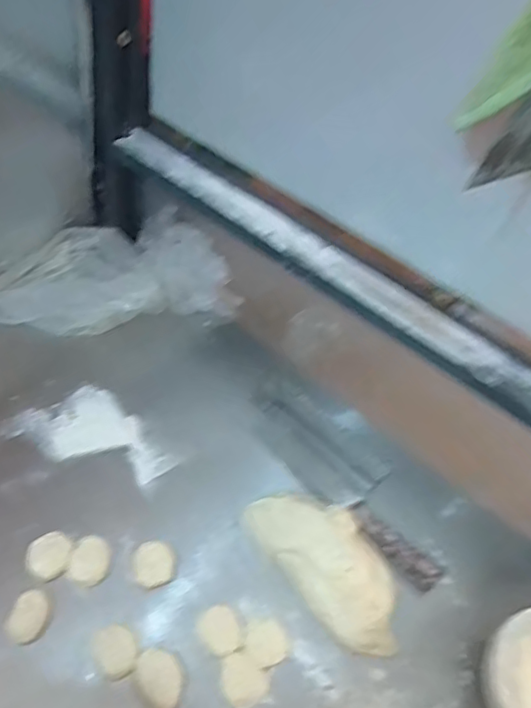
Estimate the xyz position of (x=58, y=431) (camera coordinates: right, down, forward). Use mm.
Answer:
(-259, 96, 695)

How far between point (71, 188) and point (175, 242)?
18.2 cm

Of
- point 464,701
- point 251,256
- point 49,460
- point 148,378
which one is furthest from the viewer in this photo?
point 251,256

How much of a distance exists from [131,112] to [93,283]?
250 millimetres

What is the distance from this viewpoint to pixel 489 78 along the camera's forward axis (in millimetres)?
477

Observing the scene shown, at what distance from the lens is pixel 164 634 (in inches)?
22.45

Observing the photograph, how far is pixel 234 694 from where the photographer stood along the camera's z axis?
556mm

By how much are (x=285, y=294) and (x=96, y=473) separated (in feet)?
1.182

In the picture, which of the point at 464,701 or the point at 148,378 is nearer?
the point at 464,701

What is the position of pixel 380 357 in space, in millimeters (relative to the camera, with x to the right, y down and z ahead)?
(138, 5, 776)

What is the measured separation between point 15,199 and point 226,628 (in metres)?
0.608

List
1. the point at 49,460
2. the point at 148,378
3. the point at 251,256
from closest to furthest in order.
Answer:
the point at 49,460 → the point at 148,378 → the point at 251,256

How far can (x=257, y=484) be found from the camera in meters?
0.694

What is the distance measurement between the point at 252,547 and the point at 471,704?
24.8cm

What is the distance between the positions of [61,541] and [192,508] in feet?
0.489

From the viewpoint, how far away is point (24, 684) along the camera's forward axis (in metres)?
0.527

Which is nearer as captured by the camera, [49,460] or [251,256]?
[49,460]

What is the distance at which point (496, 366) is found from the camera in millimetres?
655

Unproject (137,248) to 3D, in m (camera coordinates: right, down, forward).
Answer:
(-0.193, -0.152, 0.831)

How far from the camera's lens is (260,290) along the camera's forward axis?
2.877 ft

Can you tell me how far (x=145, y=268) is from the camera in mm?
784

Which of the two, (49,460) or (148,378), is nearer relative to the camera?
(49,460)

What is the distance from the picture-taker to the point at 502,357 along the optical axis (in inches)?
25.93
